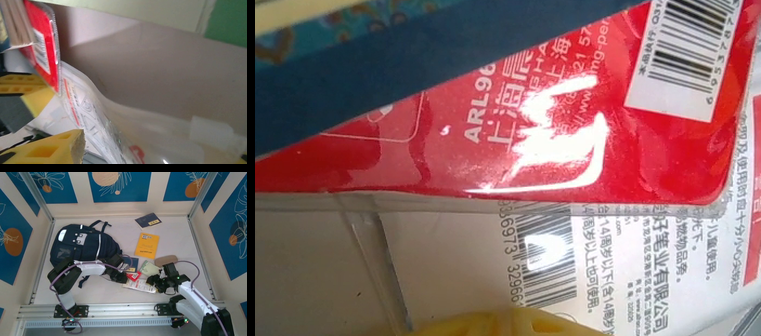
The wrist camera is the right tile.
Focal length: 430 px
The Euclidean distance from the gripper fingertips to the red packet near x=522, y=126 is 5.0 centimetres.
